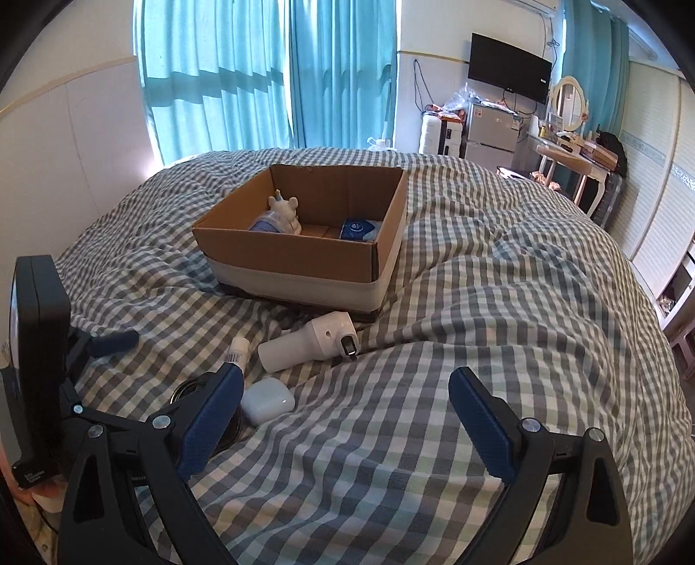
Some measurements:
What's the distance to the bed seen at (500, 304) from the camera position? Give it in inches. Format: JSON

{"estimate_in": 9.3}

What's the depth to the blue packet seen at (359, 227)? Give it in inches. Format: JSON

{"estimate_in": 14.9}

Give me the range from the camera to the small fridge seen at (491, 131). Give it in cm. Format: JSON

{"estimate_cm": 147.7}

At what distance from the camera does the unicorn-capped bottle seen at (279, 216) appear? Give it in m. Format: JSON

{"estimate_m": 0.359}

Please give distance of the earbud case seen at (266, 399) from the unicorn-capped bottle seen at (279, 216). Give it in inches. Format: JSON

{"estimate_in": 9.7}

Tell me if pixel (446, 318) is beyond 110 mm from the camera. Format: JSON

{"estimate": true}

